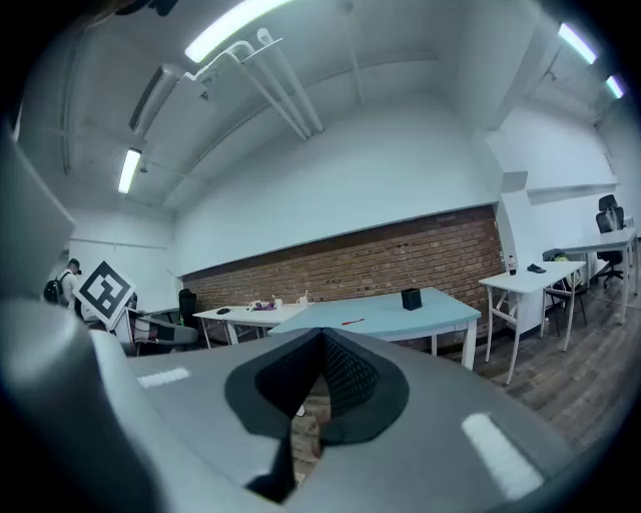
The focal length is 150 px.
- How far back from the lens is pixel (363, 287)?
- Roughly 1.44 m from the viewpoint.
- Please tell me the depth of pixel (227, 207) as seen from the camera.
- Around 2.02 m.
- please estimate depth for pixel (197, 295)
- Looks like 2.57 m.
